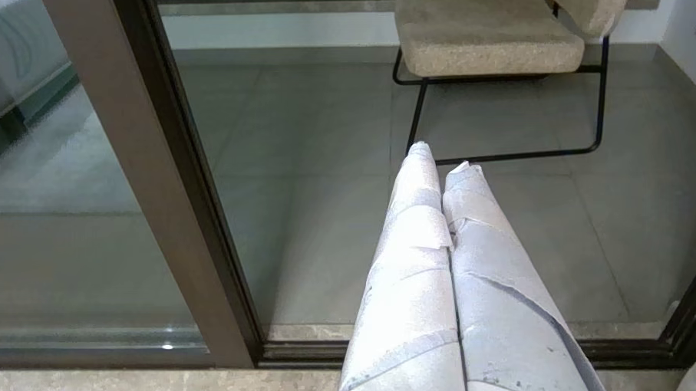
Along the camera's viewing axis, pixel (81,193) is 161.8cm out.
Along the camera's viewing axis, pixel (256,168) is 171.3cm out.
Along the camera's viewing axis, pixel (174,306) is 126.2cm out.
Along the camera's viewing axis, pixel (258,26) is 224.8cm out.
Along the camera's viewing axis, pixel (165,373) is 108.4cm out.
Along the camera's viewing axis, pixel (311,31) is 225.0cm out.
